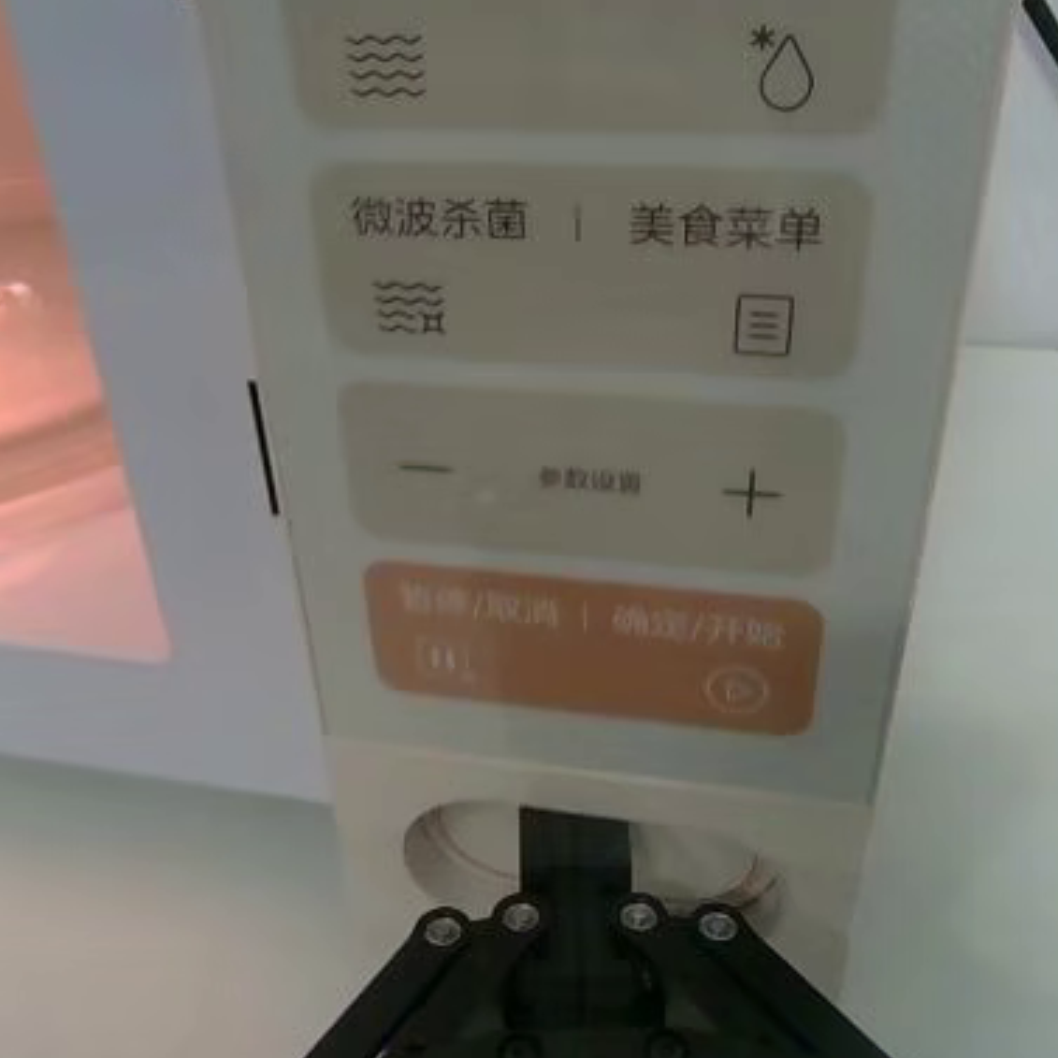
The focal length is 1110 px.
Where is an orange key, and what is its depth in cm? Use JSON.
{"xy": [587, 652], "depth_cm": 14.4}
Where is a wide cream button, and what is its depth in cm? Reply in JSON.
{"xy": [742, 868], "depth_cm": 16.0}
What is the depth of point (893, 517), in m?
0.126
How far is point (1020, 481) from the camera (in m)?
0.335
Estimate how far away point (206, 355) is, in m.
0.134
